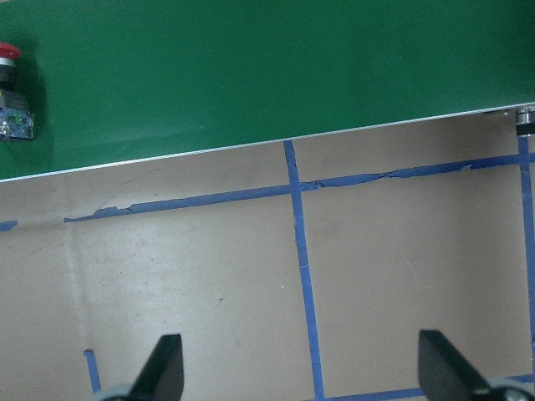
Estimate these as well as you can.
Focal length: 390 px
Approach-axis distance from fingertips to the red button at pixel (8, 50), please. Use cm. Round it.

18

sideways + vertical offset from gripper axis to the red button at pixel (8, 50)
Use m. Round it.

left by 0.23, up by 0.16

